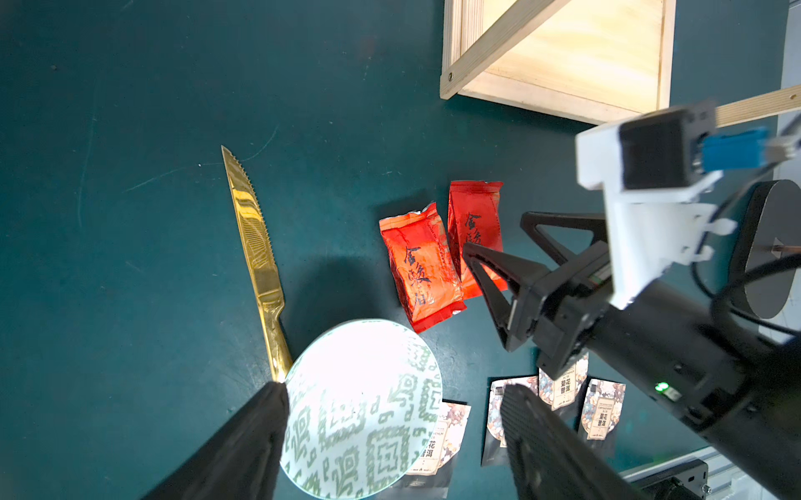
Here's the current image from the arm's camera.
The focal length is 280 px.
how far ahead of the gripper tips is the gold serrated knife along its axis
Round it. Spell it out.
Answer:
twelve centimetres
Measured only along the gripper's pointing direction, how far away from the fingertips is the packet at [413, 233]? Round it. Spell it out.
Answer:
fifteen centimetres
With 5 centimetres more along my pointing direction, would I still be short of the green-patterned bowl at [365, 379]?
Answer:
yes
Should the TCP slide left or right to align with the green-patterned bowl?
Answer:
left
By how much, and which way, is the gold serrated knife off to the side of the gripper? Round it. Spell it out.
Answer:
ten centimetres left
